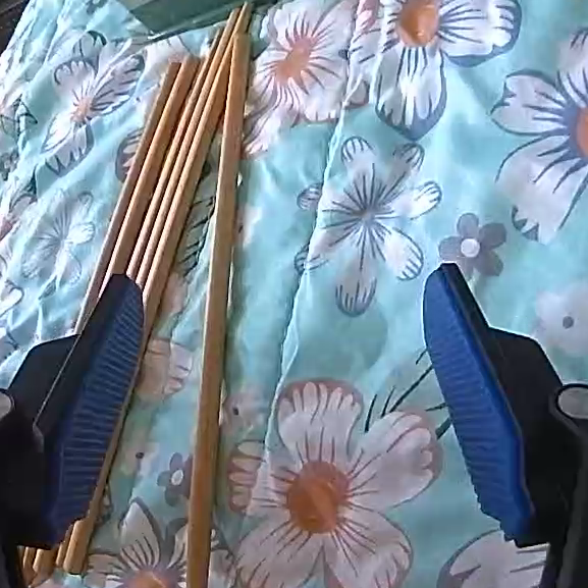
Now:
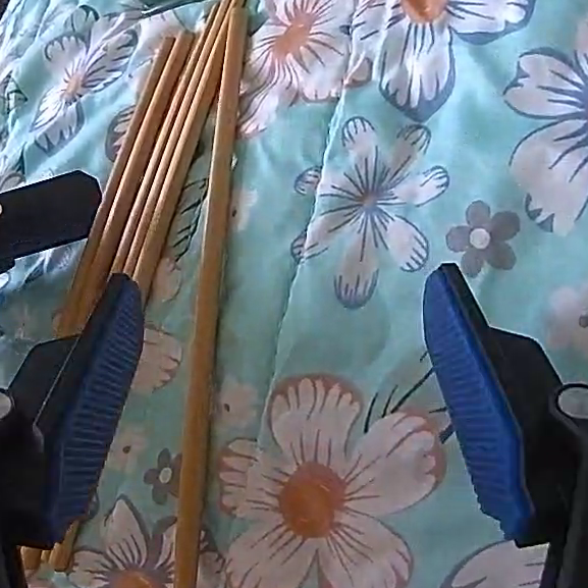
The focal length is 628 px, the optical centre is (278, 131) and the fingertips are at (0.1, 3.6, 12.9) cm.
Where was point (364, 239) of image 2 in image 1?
[363, 251]
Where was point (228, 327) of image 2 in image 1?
[236, 336]
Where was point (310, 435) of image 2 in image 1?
[314, 436]
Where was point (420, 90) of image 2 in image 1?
[414, 110]
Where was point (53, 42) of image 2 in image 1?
[62, 66]
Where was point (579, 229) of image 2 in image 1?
[561, 237]
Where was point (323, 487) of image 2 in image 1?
[328, 485]
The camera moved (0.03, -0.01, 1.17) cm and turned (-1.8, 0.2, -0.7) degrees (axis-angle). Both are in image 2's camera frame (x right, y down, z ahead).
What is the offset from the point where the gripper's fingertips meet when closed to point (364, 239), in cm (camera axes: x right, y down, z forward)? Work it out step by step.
Same point in image 1: (363, 251)
Lens distortion: small
Without the rotation = (363, 251) rotated by (1.8, -0.2, 0.7) degrees = (359, 232)
Parallax in y = 232 - 239 = -7 px, too small to triangulate
Depth by eye ≈ 16.4 cm
Right of the camera = (x - centre x) × depth / focal length = (364 - 278) × 16.4 / 628 = 2.2 cm
Down from the camera = (y - centre y) × depth / focal length = (239 - 131) × 16.4 / 628 = 2.8 cm
From the fingertips = (right, down, depth) - fingertips = (2.2, 2.8, 16.4) - (0.1, 3.6, 12.9) = (2.1, -0.8, 3.5) cm
Would the fingertips close on that exact spot? no
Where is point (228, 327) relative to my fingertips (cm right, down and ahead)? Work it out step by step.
Same point in image 1: (236, 336)
Lens distortion: small
Without the rotation = (236, 336) rotated by (1.8, -0.2, 0.7) degrees = (232, 314)
Parallax in y = 314 - 327 = -13 px
Pixels from centre = 314 - 131 = 183 px
Depth = (focal length × move down - pixels from centre × move ahead) / parallax = (628 × (-0.01) - 183 × 1.17) / (-13) = (-6.28 - 214.11) / (-13) = -220.39 / (-13) = 17.0 cm
Right of the camera ≈ -1.4 cm
Down from the camera ≈ 5.5 cm
From the fingertips = (right, down, depth) - fingertips = (-1.4, 5.5, 17.0) - (0.1, 3.6, 12.9) = (-1.5, 1.9, 4.1) cm
Would the fingertips close on that exact spot? no
